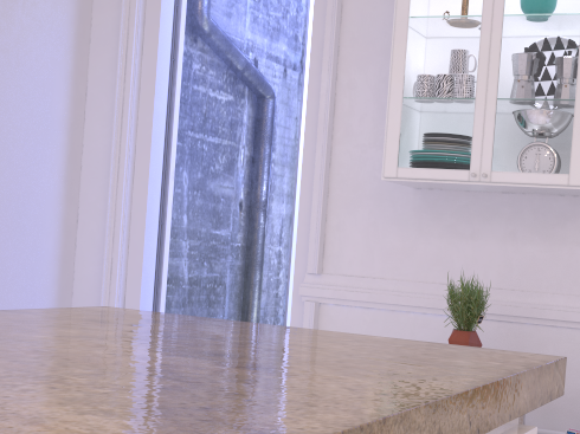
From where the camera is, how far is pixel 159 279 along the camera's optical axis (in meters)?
5.39

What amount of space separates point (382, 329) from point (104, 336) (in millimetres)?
3605

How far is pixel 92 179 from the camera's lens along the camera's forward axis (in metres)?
5.33

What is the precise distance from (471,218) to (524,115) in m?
0.63

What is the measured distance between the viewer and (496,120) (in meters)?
4.03

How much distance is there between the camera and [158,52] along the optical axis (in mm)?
5258

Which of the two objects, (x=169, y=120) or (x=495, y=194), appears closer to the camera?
(x=495, y=194)

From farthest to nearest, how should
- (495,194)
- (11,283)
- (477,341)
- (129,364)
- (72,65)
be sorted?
1. (72,65)
2. (11,283)
3. (495,194)
4. (477,341)
5. (129,364)

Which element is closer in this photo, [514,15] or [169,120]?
[514,15]

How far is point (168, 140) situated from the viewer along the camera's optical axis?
213 inches

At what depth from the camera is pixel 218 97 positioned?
561 centimetres

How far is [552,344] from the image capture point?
427 cm

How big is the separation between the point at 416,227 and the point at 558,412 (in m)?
0.99

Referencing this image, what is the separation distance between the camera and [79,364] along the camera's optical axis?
32.7 inches

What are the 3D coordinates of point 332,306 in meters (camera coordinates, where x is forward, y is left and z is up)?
(4.72, -0.19, -0.41)

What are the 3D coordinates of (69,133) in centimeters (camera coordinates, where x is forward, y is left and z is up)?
(527, 109, 41)

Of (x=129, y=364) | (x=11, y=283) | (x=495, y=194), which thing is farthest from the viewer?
(x=11, y=283)

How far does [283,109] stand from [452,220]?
1688 mm

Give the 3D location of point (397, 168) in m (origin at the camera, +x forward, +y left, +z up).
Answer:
(4.20, -0.43, 0.19)

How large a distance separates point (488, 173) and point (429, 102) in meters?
0.38

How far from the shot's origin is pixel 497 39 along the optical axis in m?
4.05

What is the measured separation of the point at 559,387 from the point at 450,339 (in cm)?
277
